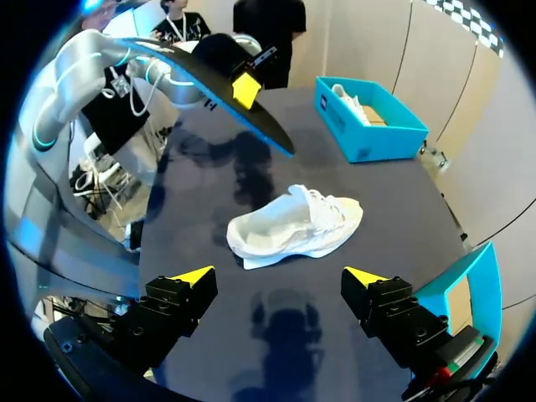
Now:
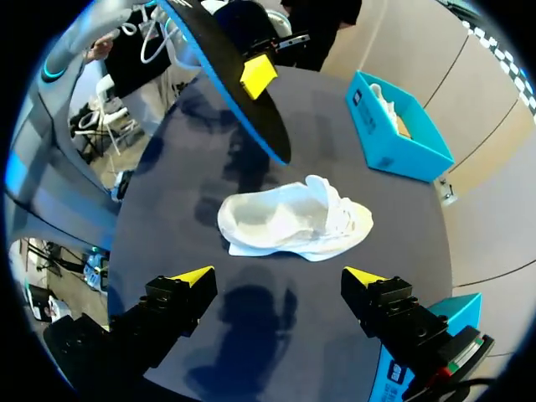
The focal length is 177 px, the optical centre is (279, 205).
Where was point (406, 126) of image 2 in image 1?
[377, 113]
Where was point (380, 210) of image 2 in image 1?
[368, 197]
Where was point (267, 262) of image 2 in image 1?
[279, 269]
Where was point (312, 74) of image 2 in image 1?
[282, 91]
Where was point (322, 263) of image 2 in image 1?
[326, 257]
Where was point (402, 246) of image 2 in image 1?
[399, 223]
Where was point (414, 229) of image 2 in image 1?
[407, 204]
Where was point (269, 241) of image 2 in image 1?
[272, 247]
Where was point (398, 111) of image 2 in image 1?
[366, 102]
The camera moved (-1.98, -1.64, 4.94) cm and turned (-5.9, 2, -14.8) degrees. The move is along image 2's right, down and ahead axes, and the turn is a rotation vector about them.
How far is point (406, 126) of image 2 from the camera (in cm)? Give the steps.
In image 1: (377, 113)
Lens distortion: too large to triangulate
Estimated depth ≈ 56.3 cm
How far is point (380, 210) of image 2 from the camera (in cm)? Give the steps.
In image 1: (368, 197)
Lens distortion: too large to triangulate
Estimated depth ≈ 38.9 cm
